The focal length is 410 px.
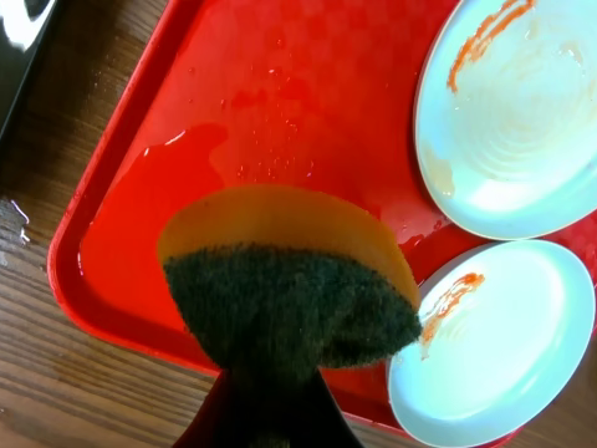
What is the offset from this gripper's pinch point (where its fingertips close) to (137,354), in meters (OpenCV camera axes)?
(-0.096, 0.049, 0.157)

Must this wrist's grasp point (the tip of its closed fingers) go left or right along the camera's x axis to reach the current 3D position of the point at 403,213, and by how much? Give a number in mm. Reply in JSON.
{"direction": "right", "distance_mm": 77}

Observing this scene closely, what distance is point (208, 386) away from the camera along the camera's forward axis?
27.5cm

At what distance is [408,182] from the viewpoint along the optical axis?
271 millimetres

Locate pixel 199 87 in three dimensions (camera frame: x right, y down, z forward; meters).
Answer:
(-0.054, -0.074, 0.215)

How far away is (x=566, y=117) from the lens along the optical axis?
283 millimetres

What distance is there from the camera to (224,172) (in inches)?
9.16

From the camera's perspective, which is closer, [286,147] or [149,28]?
[149,28]

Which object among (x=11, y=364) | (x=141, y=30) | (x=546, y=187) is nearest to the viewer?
(x=141, y=30)

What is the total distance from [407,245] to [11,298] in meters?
0.250

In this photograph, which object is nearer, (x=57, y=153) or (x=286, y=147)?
(x=57, y=153)

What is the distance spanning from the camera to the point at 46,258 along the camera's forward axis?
0.217m

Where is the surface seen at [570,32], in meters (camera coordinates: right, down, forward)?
(0.167, -0.118, 0.258)

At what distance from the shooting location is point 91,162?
196 millimetres

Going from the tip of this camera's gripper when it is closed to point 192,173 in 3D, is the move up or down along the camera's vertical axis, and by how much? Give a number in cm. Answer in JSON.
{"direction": "up", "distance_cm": 6.3}

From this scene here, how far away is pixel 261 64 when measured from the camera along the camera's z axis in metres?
0.221

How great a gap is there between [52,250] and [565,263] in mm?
353

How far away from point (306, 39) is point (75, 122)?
13.2 cm

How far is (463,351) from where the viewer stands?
0.335 meters

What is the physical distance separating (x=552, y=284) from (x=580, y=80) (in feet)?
0.520

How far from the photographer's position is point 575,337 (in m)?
0.349

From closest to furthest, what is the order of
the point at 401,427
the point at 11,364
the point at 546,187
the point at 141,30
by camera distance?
the point at 141,30
the point at 11,364
the point at 546,187
the point at 401,427

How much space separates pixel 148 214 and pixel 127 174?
0.082ft

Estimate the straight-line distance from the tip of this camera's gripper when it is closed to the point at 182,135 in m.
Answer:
0.160

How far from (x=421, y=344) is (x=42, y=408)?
0.876ft

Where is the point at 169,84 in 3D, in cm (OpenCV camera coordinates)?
(-6.8, -7.4, 21.0)

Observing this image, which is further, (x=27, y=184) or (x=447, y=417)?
(x=447, y=417)
